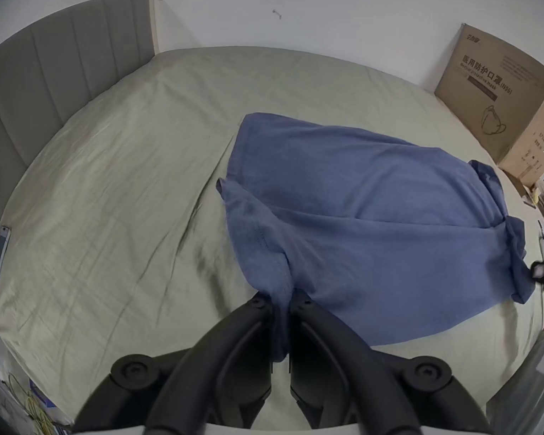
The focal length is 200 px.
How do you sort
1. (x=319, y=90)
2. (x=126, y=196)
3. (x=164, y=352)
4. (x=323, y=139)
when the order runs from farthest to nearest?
(x=319, y=90), (x=323, y=139), (x=126, y=196), (x=164, y=352)

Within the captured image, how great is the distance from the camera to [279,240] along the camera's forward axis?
0.411ft

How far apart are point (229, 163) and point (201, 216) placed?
0.09m

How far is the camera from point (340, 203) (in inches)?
9.58

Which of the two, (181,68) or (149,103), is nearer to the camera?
(149,103)

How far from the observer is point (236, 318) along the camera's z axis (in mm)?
80

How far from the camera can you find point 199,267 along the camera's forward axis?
7.48 inches

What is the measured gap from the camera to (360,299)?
0.582ft

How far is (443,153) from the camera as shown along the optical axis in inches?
12.35

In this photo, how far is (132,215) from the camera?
8.32 inches

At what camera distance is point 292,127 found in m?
0.32

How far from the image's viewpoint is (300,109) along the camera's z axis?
36.2 cm

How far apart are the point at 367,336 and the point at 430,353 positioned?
9.9cm

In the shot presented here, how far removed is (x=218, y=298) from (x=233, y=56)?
0.76 meters

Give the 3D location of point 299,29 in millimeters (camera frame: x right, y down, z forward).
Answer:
(111, -826, 626)

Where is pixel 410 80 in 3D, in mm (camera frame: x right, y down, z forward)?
(733, -723, 733)

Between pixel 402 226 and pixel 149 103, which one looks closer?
pixel 402 226

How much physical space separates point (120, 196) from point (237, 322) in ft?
0.82

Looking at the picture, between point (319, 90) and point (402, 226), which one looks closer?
point (402, 226)

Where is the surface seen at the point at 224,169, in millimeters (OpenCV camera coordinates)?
(-63, -64, 260)

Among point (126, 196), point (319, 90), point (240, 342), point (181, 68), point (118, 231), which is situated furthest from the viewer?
point (181, 68)

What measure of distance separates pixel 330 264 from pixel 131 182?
0.28m

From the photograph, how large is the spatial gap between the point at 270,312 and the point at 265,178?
19.2 centimetres
